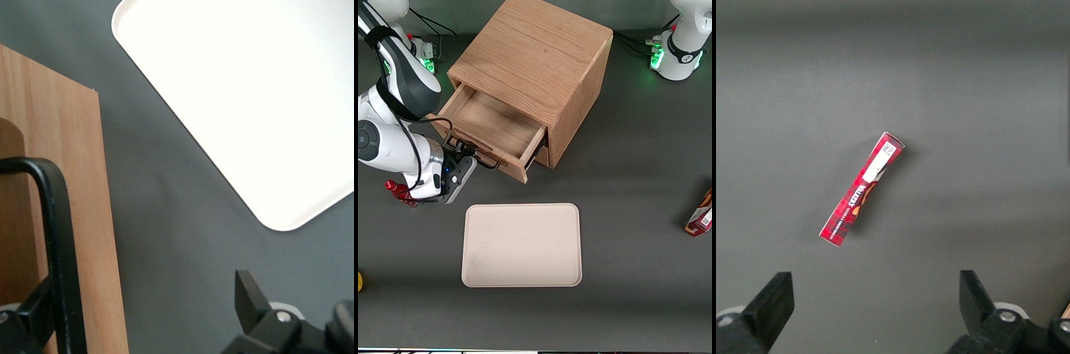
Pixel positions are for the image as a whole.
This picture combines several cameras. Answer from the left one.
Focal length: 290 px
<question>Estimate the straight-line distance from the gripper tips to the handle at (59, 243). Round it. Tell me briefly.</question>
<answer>6 cm from the fingertips.</answer>
